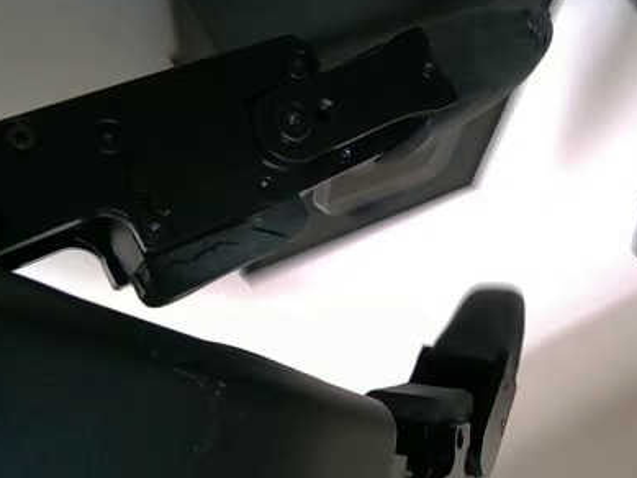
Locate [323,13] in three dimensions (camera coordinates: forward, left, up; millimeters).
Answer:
(132, -1, 46)

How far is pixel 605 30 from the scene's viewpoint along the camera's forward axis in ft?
0.841

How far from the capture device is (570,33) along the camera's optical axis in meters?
0.246

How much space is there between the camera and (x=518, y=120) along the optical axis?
28.2cm

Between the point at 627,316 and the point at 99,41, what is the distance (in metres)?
1.103

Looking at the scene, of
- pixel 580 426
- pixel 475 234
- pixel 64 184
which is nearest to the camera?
pixel 64 184

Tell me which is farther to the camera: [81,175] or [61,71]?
[61,71]

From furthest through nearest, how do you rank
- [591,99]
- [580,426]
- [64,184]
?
[580,426]
[591,99]
[64,184]

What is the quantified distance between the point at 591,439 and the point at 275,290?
84.9 centimetres

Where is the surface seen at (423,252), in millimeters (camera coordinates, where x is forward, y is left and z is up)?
(354, -58, -8)

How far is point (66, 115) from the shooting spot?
0.253 feet

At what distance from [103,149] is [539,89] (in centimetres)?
23.1

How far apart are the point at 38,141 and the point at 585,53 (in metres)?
0.245

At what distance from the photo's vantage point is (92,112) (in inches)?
3.09

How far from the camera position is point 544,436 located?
97.1 centimetres

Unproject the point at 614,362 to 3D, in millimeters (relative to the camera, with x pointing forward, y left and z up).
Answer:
(1036, -488, -204)

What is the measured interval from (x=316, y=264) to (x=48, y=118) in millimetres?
226

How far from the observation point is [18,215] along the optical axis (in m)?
0.074

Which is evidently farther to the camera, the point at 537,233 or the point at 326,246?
the point at 537,233

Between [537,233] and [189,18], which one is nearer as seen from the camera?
[189,18]

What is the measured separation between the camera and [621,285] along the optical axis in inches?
27.96

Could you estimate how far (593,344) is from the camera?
3.443ft

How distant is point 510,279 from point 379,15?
37.8cm
